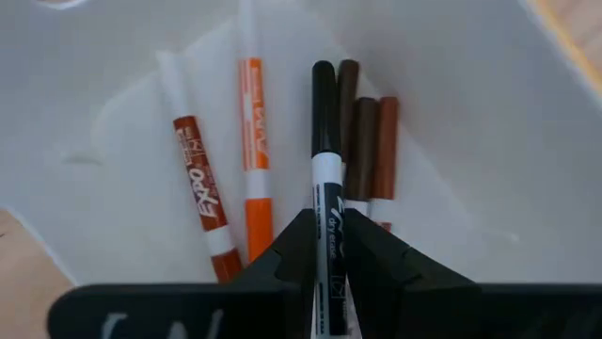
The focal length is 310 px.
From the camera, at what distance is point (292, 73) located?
14.4cm

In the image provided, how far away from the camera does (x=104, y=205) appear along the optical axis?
12.3 centimetres

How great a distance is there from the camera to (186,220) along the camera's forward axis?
130 mm

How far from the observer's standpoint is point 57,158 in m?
0.118

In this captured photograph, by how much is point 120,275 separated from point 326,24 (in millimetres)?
142

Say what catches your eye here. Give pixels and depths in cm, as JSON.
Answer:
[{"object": "black-capped marker", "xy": [324, 179], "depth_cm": 10.1}, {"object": "red marker", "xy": [199, 189], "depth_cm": 12.5}]

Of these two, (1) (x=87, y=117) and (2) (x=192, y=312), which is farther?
(1) (x=87, y=117)

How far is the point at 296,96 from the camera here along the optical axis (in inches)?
5.64

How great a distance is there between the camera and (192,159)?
0.125m

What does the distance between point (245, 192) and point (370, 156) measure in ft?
0.185

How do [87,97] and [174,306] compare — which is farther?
[87,97]

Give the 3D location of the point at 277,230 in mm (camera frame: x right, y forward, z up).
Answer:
(-12, 137, -26)

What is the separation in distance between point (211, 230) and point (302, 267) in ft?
0.229

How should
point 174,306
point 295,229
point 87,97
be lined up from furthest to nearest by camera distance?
point 87,97
point 295,229
point 174,306

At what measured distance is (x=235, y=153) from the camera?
0.440 ft

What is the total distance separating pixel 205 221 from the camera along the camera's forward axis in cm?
12.4

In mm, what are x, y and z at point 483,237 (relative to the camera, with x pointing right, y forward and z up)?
(88, 149, -32)

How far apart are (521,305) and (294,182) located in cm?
10.9
